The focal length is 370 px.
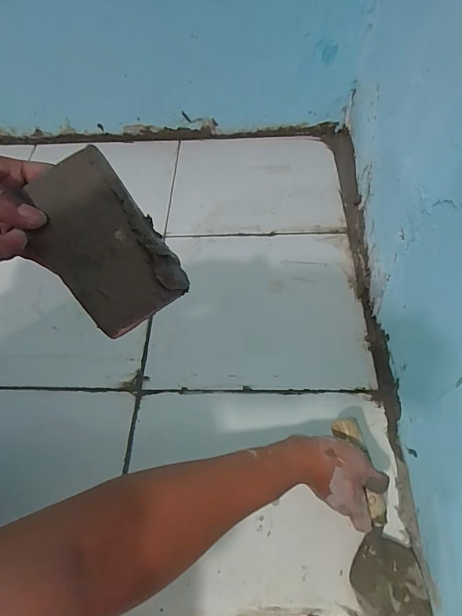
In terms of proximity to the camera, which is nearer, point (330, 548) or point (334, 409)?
point (330, 548)

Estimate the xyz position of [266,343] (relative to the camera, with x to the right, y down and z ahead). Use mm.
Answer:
(64, 64, 668)

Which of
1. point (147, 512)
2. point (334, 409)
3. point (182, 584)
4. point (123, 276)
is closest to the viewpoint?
point (123, 276)

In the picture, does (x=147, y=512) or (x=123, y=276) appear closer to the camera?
(x=123, y=276)

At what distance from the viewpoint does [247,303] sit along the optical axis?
713mm

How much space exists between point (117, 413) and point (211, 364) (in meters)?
0.174

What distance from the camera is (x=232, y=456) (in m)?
0.411

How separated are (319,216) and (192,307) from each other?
35.7 cm

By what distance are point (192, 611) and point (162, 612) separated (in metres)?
0.038

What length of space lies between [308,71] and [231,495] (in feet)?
3.105

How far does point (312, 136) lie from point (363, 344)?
0.617 meters

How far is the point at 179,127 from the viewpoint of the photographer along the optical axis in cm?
94.8

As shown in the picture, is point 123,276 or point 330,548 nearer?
point 123,276

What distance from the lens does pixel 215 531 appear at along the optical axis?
35.3cm

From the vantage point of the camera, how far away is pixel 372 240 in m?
0.716

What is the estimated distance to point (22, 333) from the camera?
69.7cm

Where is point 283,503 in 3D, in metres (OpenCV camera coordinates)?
(0.074, 0.274, 0.523)

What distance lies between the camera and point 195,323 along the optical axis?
695 mm

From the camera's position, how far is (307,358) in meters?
0.646

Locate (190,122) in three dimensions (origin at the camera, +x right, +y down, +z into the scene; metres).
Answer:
(-0.102, -0.470, 0.944)

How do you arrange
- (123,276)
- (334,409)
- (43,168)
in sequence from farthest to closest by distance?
(334,409) → (43,168) → (123,276)

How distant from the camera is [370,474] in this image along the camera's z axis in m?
0.426

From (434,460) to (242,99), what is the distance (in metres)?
1.080
